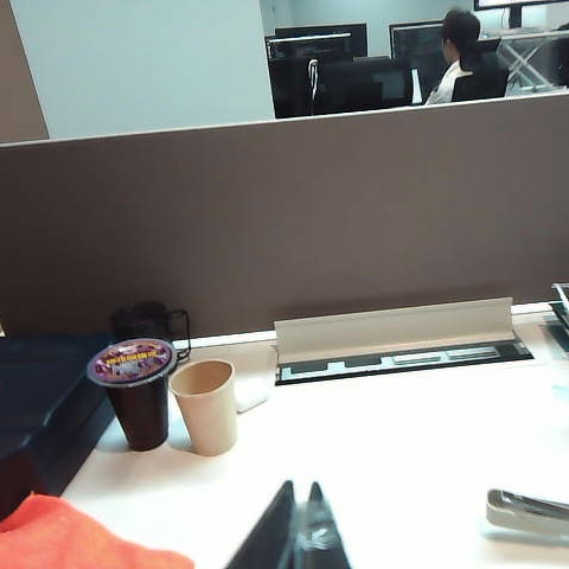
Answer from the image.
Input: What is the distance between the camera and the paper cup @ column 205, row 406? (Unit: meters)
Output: About 0.590 m from the camera.
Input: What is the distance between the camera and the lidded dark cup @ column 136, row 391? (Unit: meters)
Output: About 0.592 m from the camera.
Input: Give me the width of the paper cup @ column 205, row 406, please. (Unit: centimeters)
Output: 6.2 cm wide.
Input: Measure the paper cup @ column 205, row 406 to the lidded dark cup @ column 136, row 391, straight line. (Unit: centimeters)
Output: Around 7.7 cm.
